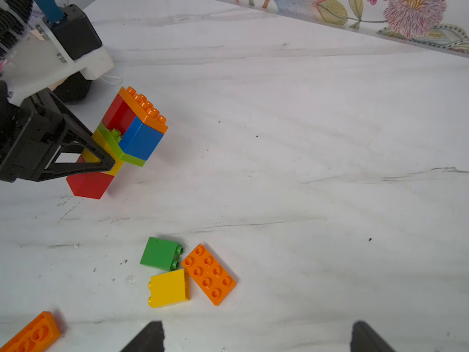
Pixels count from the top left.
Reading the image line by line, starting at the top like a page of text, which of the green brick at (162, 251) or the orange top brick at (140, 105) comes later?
the green brick
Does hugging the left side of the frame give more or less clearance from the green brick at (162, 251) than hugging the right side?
less
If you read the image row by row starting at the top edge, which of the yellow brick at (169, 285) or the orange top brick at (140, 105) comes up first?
the orange top brick
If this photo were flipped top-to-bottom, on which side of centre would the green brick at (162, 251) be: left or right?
left
